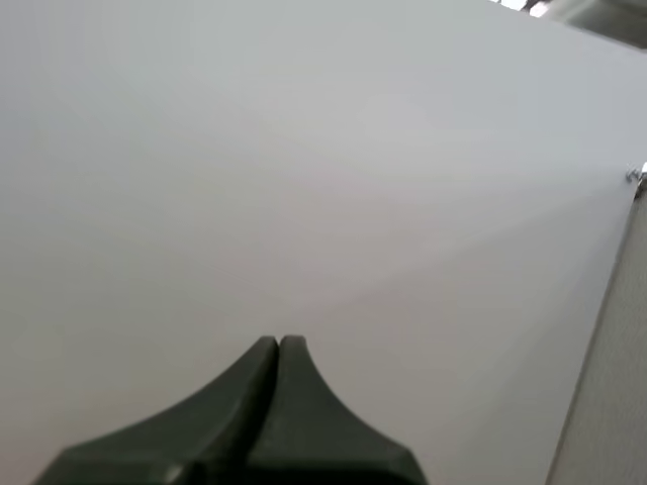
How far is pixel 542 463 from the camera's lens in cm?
53.6

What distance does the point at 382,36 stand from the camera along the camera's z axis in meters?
0.466

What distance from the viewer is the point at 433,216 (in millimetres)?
492

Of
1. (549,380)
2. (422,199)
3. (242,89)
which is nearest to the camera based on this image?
(242,89)

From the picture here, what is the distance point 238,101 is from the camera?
1.509 feet

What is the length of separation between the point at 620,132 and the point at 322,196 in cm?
39.6

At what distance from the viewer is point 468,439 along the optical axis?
1.717 feet

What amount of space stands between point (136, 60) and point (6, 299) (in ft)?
1.057

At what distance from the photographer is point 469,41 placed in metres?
0.475

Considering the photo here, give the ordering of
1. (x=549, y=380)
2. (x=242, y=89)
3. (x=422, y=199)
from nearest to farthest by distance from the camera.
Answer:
(x=242, y=89) → (x=422, y=199) → (x=549, y=380)

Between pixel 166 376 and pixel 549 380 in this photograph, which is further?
pixel 549 380

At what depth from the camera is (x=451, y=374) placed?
1.683ft

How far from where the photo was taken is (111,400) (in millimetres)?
483

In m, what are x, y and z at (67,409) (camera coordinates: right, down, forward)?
(-0.320, 0.202, 0.480)

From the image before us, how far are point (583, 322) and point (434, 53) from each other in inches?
15.93

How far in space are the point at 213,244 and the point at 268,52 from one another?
0.236 m

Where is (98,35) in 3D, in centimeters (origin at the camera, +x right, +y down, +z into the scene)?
(-25.8, -23.9, 44.0)

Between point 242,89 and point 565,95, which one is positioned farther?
point 565,95

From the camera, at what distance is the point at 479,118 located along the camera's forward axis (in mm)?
486

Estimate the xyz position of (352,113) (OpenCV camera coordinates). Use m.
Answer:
(0.032, -0.160, 0.472)

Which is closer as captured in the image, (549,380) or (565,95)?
(565,95)

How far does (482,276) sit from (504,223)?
73mm

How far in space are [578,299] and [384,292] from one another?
0.871 feet
